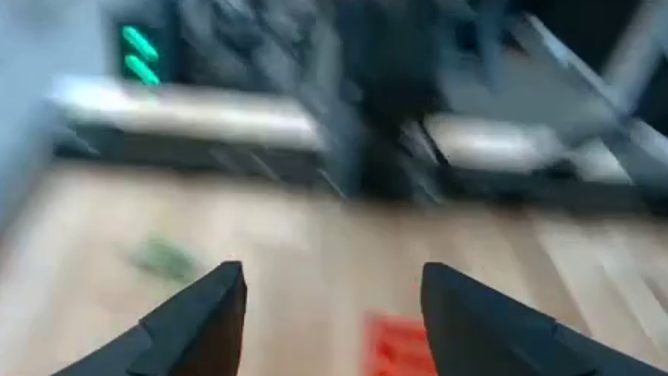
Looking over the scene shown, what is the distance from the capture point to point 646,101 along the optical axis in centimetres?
268.6

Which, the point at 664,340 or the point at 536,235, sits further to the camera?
the point at 536,235

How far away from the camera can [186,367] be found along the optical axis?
2.44 inches

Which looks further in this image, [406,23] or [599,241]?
[599,241]

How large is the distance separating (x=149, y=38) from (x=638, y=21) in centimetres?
273.5

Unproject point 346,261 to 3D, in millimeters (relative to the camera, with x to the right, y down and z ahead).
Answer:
(11, 71, 471)

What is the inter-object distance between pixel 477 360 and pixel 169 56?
77.77 inches

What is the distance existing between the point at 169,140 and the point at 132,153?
0.051 meters

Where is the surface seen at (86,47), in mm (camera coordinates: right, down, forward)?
(-1484, -843, 2802)

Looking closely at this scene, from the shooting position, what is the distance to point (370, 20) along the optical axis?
499mm

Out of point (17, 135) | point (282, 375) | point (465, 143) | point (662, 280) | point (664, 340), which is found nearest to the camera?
point (282, 375)

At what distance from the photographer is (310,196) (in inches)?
21.36

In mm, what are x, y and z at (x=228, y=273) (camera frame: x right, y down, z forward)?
(-21, 17, 94)

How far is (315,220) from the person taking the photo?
51.1 centimetres

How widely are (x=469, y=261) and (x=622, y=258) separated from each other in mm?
178

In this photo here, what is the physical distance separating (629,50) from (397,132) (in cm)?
312.7

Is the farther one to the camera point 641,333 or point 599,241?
point 599,241

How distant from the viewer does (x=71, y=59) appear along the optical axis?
8.709 feet

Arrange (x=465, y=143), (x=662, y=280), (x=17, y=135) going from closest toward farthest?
(x=662, y=280) → (x=465, y=143) → (x=17, y=135)

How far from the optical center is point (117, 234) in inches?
17.69

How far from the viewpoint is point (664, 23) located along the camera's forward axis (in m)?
2.650

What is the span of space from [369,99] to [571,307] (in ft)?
0.907

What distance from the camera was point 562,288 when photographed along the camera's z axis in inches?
19.28
